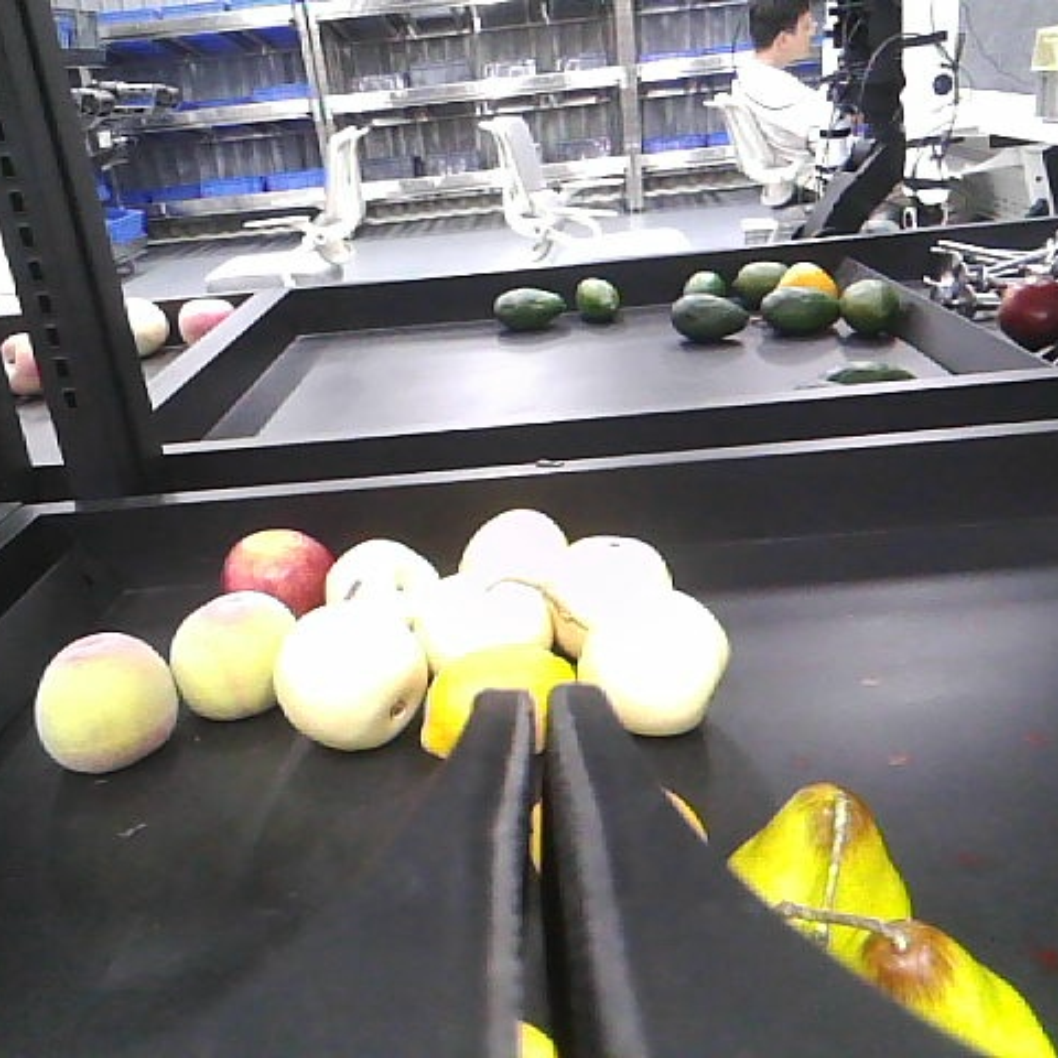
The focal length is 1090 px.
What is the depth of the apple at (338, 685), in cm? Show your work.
True size ≈ 8.2 cm
Edges: (296, 728), (402, 622)
Apparent size = √((402 − 296)² + (728 − 622)²) = 150 px
Depth = focal length × true size ÷ apparent size = 1090 × 8.2 ÷ 150 = 59.6 cm
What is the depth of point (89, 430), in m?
0.855
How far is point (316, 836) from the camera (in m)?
0.565
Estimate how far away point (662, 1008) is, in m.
0.063
